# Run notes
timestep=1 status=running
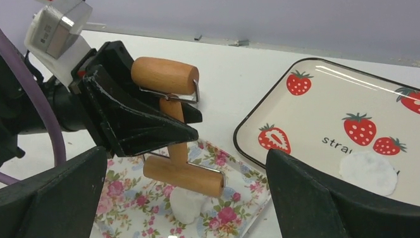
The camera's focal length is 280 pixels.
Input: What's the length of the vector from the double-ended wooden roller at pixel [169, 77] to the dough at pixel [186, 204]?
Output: ~236 mm
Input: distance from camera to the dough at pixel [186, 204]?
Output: ~413 mm
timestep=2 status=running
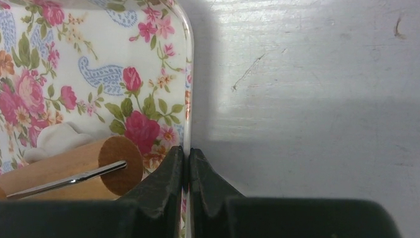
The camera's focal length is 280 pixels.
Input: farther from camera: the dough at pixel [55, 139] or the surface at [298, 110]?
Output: the dough at pixel [55, 139]
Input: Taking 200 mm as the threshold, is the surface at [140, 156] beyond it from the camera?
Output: no
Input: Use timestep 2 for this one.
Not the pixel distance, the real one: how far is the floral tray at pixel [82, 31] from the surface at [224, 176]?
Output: ~112 mm
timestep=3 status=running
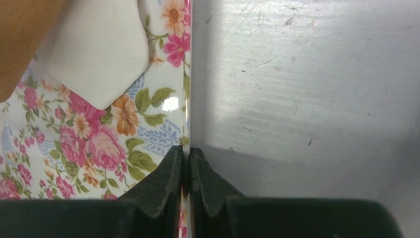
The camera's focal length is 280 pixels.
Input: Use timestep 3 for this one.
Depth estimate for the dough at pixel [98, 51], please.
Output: ~153 mm
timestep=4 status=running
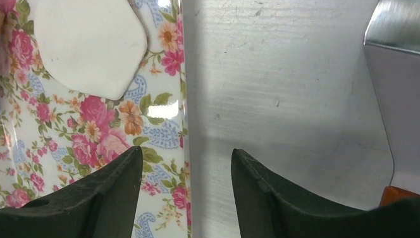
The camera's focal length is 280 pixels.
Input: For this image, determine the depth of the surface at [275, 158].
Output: ~172 mm
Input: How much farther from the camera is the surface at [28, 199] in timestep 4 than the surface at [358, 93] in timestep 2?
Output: 157 mm
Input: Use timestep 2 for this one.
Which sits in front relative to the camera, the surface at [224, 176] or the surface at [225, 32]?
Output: the surface at [225, 32]
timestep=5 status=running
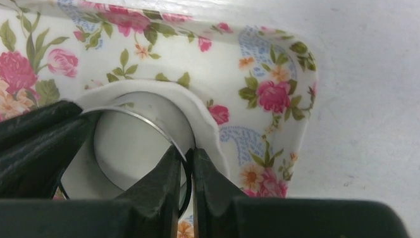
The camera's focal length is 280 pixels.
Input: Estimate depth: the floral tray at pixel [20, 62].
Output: ~153 mm
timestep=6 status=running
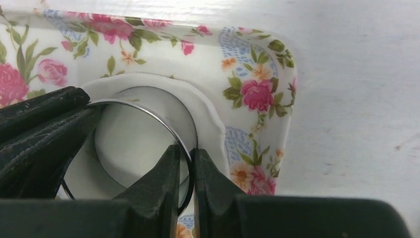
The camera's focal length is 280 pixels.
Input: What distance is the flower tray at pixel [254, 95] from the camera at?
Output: ~145 mm
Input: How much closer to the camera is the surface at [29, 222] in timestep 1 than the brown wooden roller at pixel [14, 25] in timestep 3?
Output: 60 mm
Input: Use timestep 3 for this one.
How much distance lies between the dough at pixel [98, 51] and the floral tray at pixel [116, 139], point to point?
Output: ~55 mm
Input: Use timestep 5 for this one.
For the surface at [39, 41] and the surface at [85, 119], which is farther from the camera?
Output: the surface at [39, 41]
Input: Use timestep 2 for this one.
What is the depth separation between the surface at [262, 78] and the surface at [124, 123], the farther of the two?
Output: ~34 mm
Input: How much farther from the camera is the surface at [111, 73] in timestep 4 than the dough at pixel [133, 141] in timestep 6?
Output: 35 mm
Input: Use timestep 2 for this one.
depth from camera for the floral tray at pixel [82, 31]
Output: ~148 mm
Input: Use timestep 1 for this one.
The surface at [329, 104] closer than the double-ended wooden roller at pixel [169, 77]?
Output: no
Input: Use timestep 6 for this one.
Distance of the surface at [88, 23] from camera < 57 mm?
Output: no
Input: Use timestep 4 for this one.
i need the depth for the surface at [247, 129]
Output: ~174 mm
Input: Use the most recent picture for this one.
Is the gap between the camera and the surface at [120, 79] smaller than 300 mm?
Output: yes
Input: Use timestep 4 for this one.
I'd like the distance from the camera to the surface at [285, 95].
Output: ~161 mm
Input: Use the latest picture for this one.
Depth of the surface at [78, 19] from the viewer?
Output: ~140 mm
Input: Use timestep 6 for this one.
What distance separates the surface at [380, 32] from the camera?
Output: ~129 mm
